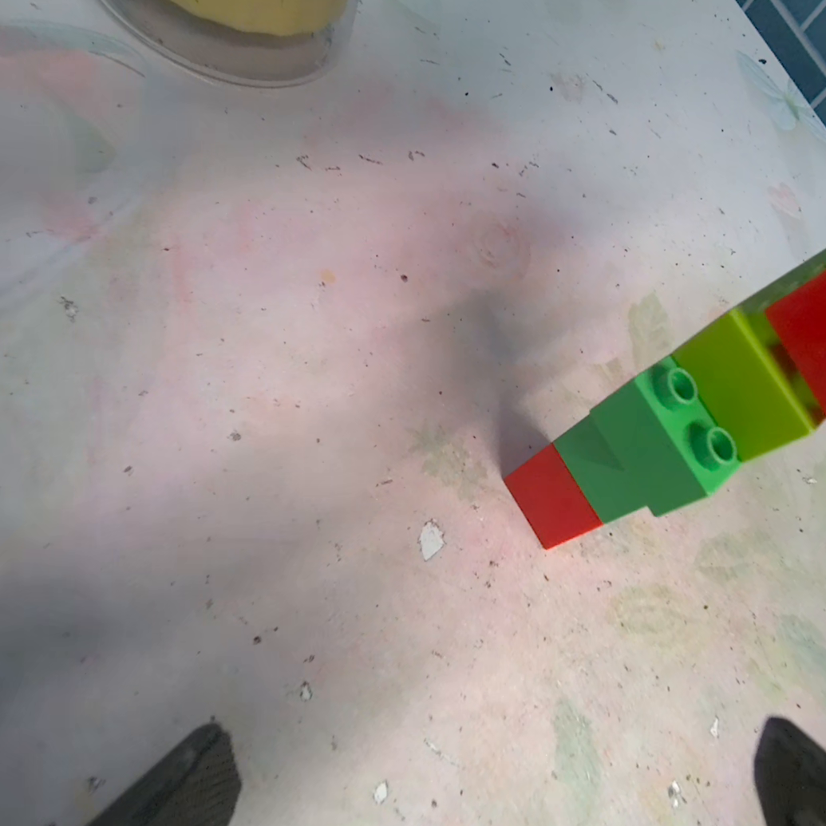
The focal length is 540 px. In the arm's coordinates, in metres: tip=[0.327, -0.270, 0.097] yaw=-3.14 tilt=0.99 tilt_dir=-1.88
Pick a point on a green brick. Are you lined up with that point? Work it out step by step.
Green brick: at (756, 397)
Where the gripper would land if lowered vertically: (371, 717)
Offset right in the picture ≈ 0.056 m
Offset up in the picture ≈ 0.063 m
Picture right, in the arm's axes = (cos(yaw), sin(yaw)) = (cos(-3.14), sin(-3.14)) = (-1.000, -0.002)
Picture up, in the arm's axes = (-sin(yaw), cos(yaw)) = (0.002, -1.000)
Move = offset right × picture right + offset up × picture up = 0.056 × (-1.000, -0.002) + 0.063 × (0.002, -1.000) = (-0.056, -0.063) m
Target = tip + move = (0.327, -0.270) + (-0.056, -0.063) = (0.271, -0.333) m
Distance to move = √((-0.056)² + (-0.063)²) = 0.084 m
Lined up (within 0.02 m)? 0.084 ≥ 0.02, so no
